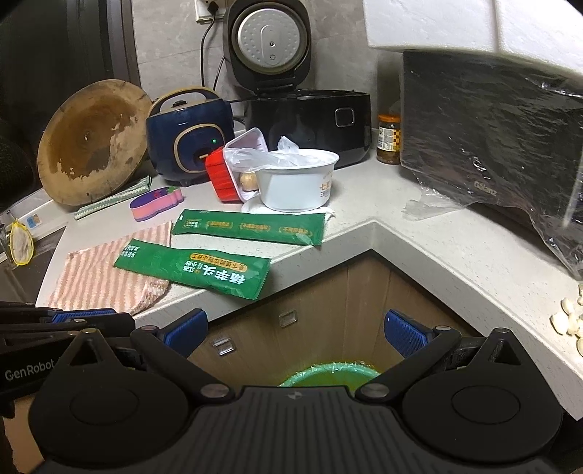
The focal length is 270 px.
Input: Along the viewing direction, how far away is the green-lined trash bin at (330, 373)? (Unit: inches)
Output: Looking through the camera, the green-lined trash bin at (330, 373) is about 22.0 inches away.
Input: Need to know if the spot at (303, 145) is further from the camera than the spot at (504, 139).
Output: Yes.
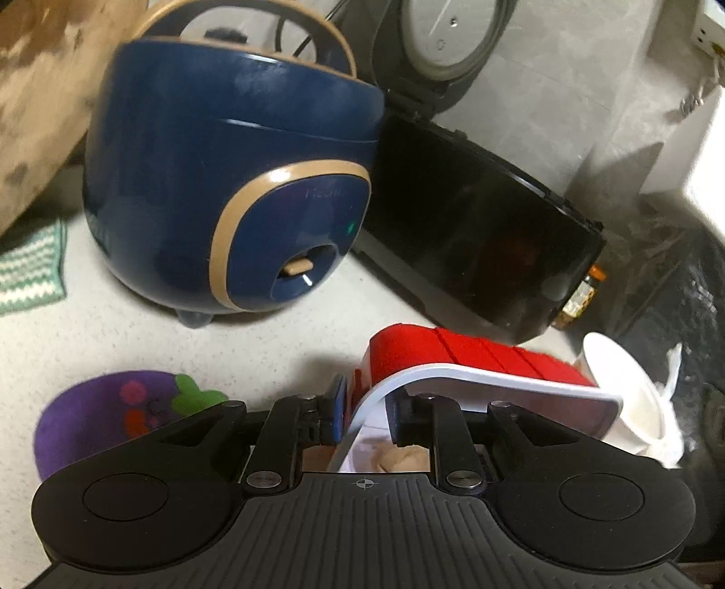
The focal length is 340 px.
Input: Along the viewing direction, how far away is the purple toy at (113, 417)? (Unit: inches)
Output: Looking through the camera, the purple toy at (113, 417) is about 4.9 inches away.
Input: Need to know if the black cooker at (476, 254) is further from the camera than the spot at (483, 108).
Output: No.
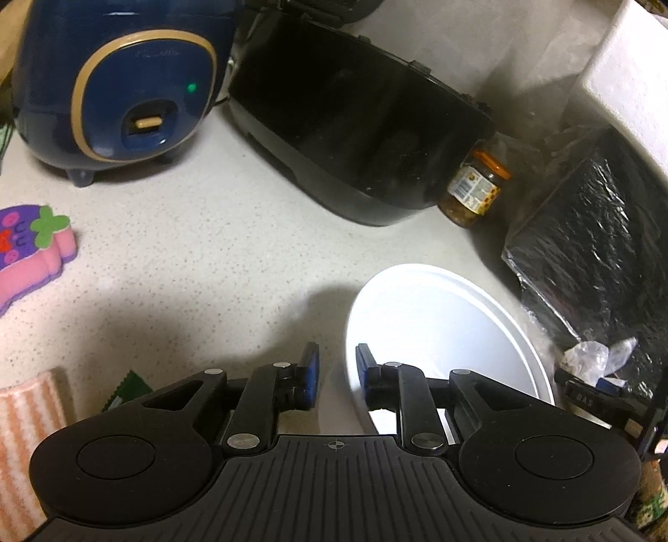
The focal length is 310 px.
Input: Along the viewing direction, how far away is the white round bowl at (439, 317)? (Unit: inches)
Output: Looking through the camera, the white round bowl at (439, 317) is about 7.5 inches away.
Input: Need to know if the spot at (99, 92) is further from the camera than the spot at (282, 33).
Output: No.
